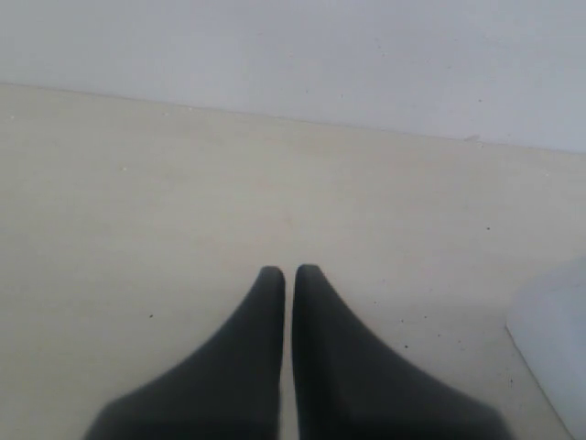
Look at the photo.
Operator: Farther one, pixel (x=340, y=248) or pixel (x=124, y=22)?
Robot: pixel (x=124, y=22)
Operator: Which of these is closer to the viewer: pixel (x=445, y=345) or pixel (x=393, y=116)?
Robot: pixel (x=445, y=345)
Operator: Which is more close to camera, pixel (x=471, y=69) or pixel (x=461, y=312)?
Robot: pixel (x=461, y=312)
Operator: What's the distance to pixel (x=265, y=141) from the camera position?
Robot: 24.4 inches
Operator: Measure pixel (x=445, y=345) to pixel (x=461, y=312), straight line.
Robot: 1.8 inches
